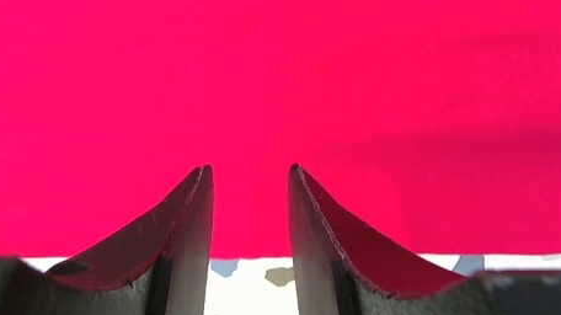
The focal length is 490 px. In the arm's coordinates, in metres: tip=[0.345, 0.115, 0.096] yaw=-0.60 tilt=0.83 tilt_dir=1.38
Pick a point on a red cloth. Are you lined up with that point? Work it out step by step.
Red cloth: at (100, 7)
Going straight down, the gripper lands at: (322, 138)
Error right in the image ~ -0.123 m
Error up in the image ~ 0.064 m
Image right, in the arm's axes = (cos(yaw), sin(yaw)) = (cos(-0.60), sin(-0.60)) = (0.825, -0.565)
Image up, in the arm's axes = (-sin(yaw), cos(yaw)) = (0.565, 0.825)
Move = error right * image right + error up * image up = -0.123 * (0.825, -0.565) + 0.064 * (0.565, 0.825) = (-0.065, 0.122) m
New position = tip + move = (0.345, 0.115) + (-0.065, 0.122) = (0.280, 0.237) m
Distance to move = sqrt((-0.065)**2 + 0.122**2) = 0.138 m
Lined up (within 0.02 m)? 0.138 >= 0.02, so no
